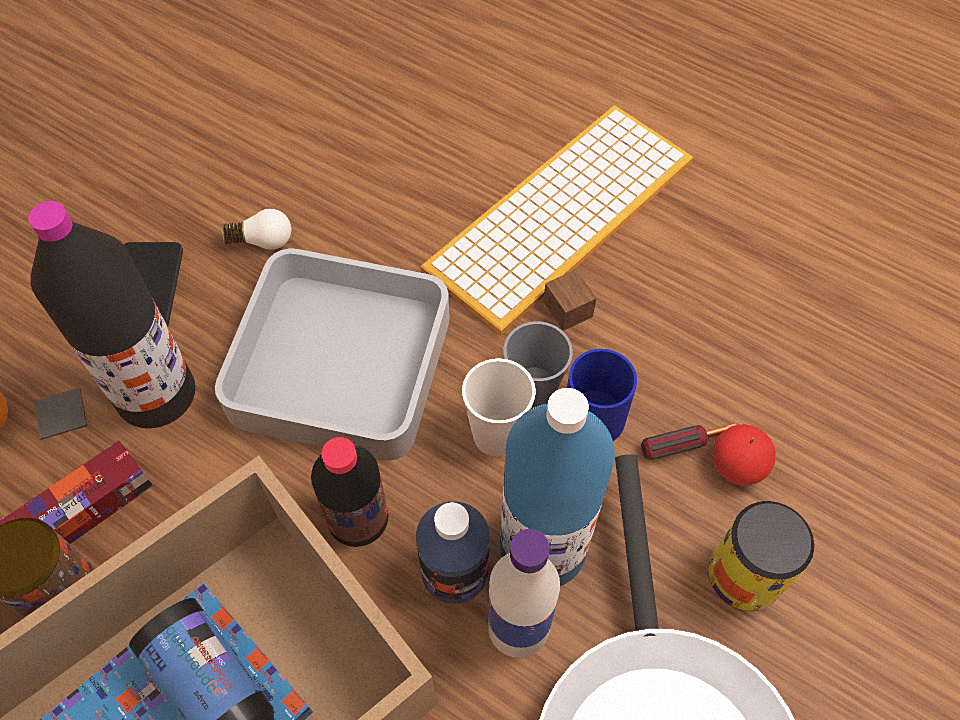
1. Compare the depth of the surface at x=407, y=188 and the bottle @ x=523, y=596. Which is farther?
the surface at x=407, y=188
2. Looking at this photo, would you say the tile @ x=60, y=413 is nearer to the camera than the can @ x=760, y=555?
no
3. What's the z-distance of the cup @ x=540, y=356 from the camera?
1066 millimetres
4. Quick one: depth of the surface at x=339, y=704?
902 millimetres
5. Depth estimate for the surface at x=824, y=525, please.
995 millimetres
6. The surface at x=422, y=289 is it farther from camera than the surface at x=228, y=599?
yes
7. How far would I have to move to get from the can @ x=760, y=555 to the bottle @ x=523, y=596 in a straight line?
229 millimetres
